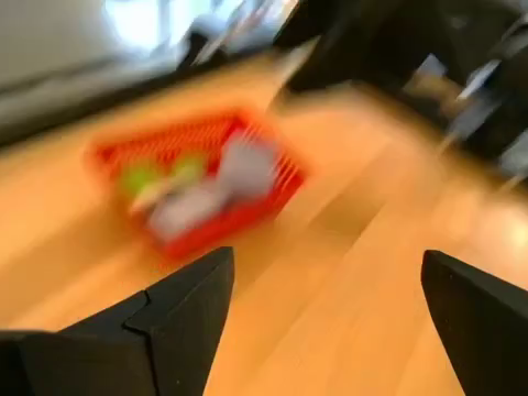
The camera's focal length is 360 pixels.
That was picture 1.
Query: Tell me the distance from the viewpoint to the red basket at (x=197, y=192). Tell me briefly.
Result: The red basket at (x=197, y=192) sits 0.290 meters from the camera.
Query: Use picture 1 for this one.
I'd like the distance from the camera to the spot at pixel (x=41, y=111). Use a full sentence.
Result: The estimated depth of the spot at pixel (x=41, y=111) from the camera is 0.360 meters.
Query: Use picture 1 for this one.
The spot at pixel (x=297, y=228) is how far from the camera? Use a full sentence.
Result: The estimated depth of the spot at pixel (x=297, y=228) from the camera is 0.351 meters.
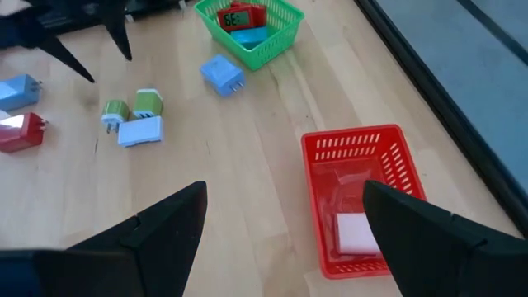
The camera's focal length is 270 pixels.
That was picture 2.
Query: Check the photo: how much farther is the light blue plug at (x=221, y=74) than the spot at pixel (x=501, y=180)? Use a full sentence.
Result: The depth offset of the light blue plug at (x=221, y=74) relative to the spot at pixel (x=501, y=180) is 0.098 meters.
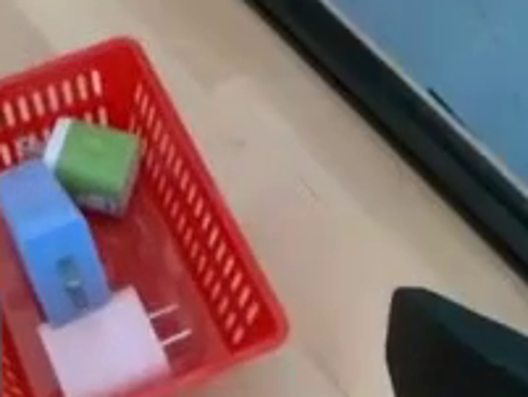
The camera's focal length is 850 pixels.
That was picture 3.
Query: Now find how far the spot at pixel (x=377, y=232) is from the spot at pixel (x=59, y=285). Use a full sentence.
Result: Taking depth into account, the spot at pixel (x=59, y=285) and the spot at pixel (x=377, y=232) are 0.155 meters apart.
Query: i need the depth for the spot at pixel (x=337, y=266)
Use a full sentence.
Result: The camera sees the spot at pixel (x=337, y=266) at a depth of 0.398 meters.
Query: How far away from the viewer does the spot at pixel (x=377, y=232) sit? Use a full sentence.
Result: The z-distance from the camera to the spot at pixel (x=377, y=232) is 0.409 meters.
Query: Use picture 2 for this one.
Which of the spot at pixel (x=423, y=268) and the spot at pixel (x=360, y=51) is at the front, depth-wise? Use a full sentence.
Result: Checking the spot at pixel (x=423, y=268) against the spot at pixel (x=360, y=51), the one with less depth is the spot at pixel (x=423, y=268).
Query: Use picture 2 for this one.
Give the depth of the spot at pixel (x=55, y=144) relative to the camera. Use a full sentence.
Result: Looking through the camera, the spot at pixel (x=55, y=144) is about 0.409 meters away.
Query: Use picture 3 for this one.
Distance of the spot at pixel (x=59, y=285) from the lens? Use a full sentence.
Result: Looking through the camera, the spot at pixel (x=59, y=285) is about 0.327 meters away.
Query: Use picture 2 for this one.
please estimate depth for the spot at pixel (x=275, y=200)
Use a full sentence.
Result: The camera sees the spot at pixel (x=275, y=200) at a depth of 0.337 meters.
